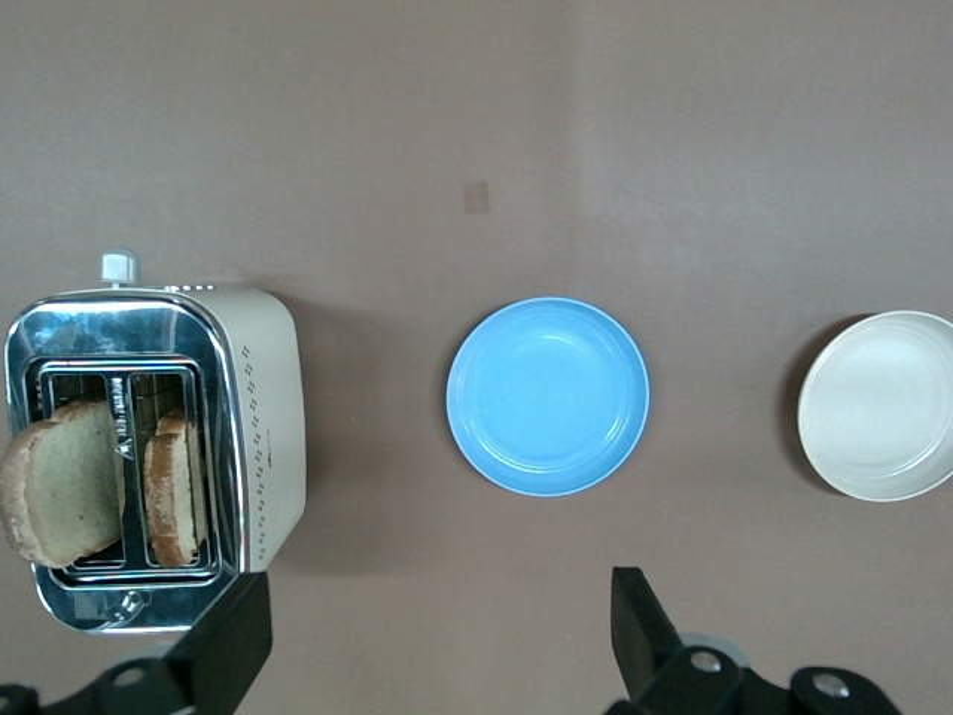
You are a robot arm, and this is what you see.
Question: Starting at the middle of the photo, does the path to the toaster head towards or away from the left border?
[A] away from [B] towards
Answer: B

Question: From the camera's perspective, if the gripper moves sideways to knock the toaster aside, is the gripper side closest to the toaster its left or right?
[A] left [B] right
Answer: A

